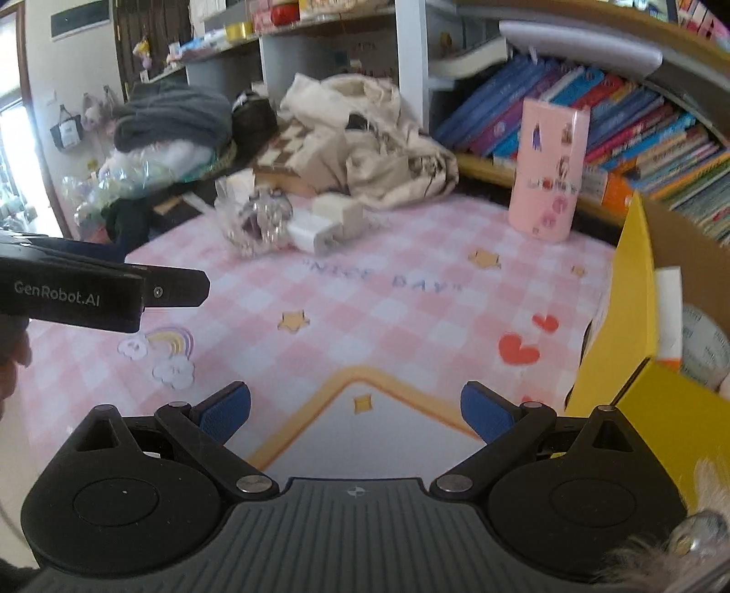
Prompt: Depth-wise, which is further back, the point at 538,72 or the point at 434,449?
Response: the point at 538,72

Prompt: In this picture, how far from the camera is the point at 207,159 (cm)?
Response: approximately 51.5 cm

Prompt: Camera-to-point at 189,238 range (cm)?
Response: approximately 41.4 cm

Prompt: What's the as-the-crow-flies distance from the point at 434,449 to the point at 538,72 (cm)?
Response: approximately 51.7 cm

